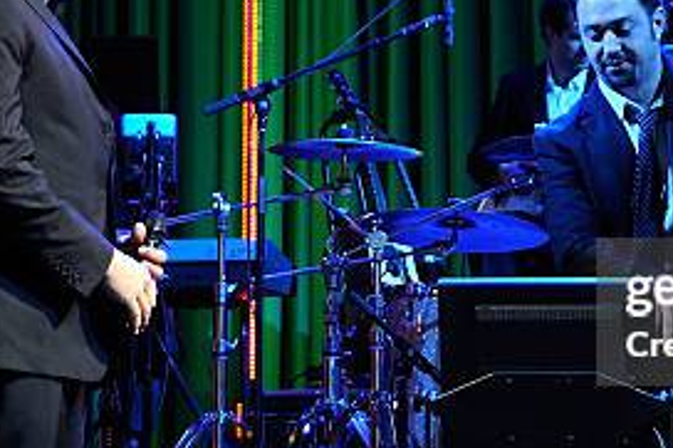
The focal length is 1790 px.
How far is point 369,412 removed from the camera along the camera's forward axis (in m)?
6.03

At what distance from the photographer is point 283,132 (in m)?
7.92

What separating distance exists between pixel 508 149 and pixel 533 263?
420mm

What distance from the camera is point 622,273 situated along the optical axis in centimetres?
415

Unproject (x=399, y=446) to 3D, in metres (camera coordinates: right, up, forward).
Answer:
(0.21, -0.73, 5.90)

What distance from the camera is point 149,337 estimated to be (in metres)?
7.23

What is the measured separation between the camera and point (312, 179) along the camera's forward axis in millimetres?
7845

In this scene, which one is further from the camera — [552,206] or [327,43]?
[327,43]

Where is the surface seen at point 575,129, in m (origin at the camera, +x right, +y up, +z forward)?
(0.58, 0.23, 4.34)

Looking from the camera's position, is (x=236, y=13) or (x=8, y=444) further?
(x=236, y=13)

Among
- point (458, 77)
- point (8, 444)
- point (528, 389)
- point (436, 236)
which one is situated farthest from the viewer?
point (458, 77)

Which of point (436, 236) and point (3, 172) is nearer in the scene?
point (3, 172)

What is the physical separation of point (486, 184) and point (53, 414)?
3849mm

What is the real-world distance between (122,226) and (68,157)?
3213 mm

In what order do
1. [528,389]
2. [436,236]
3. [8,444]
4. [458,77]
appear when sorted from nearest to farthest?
[8,444] < [528,389] < [436,236] < [458,77]

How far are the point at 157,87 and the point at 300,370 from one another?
144 centimetres

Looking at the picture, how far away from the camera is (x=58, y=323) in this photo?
3.27 meters

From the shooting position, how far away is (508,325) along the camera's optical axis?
4.35 meters

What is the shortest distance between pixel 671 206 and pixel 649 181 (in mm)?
92

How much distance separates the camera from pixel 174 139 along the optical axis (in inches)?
278

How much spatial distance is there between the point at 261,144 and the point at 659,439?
254 centimetres

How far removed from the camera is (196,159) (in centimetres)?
796

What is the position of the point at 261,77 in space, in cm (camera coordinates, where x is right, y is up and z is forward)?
(-33, 64, 782)
